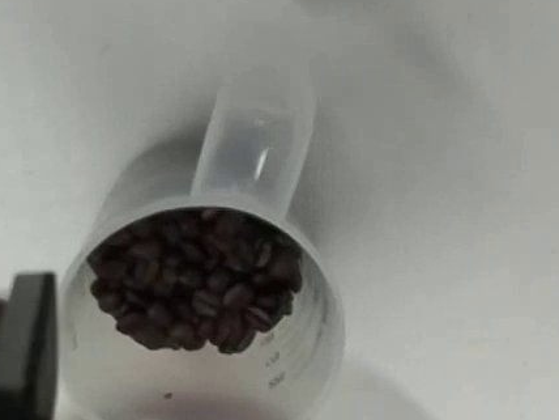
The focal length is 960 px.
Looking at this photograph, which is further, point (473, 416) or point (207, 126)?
point (473, 416)

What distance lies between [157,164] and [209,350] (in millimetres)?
69

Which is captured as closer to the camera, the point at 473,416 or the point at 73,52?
the point at 73,52

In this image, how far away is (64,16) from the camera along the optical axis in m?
0.32

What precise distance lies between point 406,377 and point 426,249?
0.05m

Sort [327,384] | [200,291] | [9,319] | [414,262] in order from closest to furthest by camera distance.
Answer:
[9,319]
[327,384]
[200,291]
[414,262]

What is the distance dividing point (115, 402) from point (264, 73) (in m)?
0.13

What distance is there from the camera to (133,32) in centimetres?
32.5

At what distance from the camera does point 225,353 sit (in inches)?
12.81

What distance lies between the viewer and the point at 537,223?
365 mm

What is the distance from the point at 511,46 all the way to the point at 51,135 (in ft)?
0.53

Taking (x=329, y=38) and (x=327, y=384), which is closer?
(x=327, y=384)

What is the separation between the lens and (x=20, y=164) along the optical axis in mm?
336

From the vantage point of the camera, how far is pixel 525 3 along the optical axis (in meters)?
0.34

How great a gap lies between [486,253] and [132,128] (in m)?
0.14

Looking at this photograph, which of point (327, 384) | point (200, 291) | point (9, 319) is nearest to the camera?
point (9, 319)

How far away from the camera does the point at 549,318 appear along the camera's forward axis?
0.38m

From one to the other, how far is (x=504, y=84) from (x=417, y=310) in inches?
3.51

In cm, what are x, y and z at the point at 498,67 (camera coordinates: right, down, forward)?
(7.4, -4.9, 34.4)

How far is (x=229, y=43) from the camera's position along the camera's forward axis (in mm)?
330

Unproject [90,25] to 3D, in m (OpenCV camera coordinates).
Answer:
(-0.065, -0.063, 0.322)

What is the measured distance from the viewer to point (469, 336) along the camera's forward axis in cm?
37.8

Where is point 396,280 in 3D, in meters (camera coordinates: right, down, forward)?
(0.042, 0.026, 0.368)
